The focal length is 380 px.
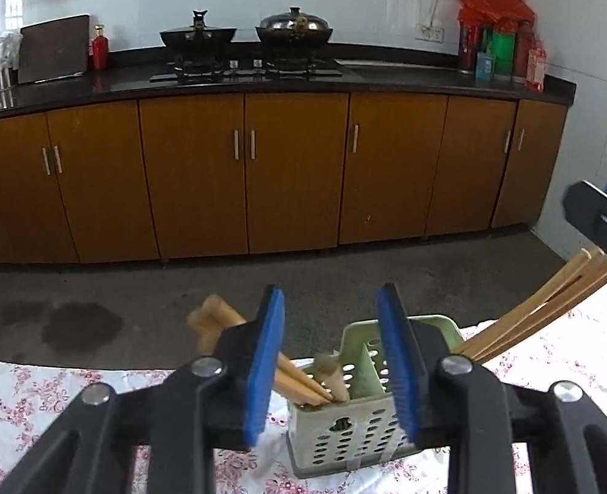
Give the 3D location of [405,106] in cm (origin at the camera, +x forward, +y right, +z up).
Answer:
(128.7, 37.5, 51.7)

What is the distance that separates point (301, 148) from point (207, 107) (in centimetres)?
36.7

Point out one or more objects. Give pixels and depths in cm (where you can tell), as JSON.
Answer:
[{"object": "floral tablecloth", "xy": [29, 417]}, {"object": "kitchen counter", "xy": [273, 81], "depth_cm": 116.6}, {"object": "pale green perforated utensil caddy", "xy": [343, 430], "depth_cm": 24.0}]

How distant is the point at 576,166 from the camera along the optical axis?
143.8 cm

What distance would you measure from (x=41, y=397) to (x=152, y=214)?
1106 mm

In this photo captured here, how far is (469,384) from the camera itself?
72 millimetres

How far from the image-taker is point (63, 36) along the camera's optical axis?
1.28 meters

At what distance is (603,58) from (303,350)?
1768 millimetres

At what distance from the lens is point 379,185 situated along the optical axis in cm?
145.9

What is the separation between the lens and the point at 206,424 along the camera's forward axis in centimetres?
6.8

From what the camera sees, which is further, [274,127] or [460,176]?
[460,176]

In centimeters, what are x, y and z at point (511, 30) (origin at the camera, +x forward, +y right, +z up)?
(143.5, 103.5, 106.0)

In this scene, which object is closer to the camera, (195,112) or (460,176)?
(195,112)

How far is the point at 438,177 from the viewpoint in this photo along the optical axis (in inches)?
58.55

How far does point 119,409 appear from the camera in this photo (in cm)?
7.2

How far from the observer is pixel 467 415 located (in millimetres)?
64

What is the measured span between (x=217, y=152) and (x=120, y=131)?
362 mm

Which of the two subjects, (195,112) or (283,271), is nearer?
(195,112)
